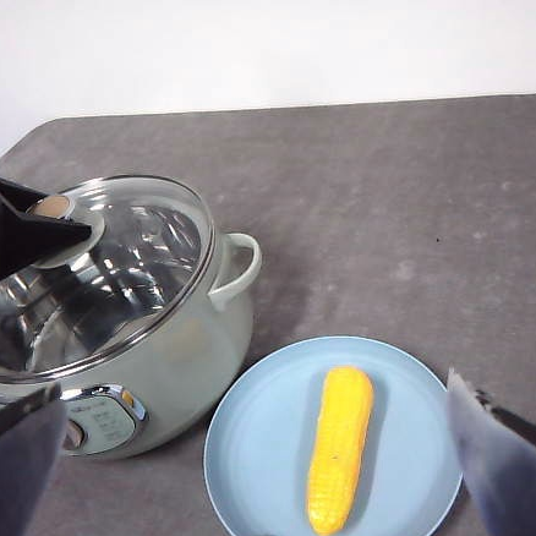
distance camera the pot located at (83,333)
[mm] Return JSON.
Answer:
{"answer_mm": 558}
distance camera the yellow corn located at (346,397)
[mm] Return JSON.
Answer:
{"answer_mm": 428}
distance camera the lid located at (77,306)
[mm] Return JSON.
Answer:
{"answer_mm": 558}
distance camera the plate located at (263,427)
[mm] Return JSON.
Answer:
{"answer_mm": 465}
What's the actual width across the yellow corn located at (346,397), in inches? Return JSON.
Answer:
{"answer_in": 1.4}
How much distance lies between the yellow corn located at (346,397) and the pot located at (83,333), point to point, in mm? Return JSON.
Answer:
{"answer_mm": 281}
